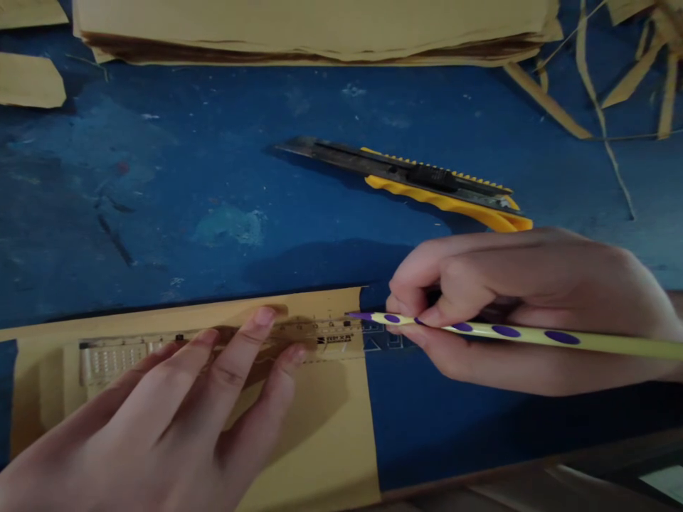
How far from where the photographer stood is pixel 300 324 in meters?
0.137

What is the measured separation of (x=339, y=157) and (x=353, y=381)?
0.182m

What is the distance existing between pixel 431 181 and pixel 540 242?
0.069 m

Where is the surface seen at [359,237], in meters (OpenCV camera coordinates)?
(0.010, -0.016, 0.152)

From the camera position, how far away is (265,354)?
0.129 m

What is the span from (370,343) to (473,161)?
177mm

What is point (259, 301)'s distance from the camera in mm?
128

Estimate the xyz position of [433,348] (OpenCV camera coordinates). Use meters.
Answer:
(0.039, 0.055, 0.112)

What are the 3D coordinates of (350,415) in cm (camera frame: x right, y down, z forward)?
(0.4, 12.9, 14.1)

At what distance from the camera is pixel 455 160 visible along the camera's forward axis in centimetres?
17.6

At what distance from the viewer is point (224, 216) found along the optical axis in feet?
0.411

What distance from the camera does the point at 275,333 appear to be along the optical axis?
0.431ft

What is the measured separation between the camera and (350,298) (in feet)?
0.485

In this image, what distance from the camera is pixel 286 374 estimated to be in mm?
117

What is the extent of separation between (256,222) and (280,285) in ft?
0.175

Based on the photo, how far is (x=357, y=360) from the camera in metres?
0.146
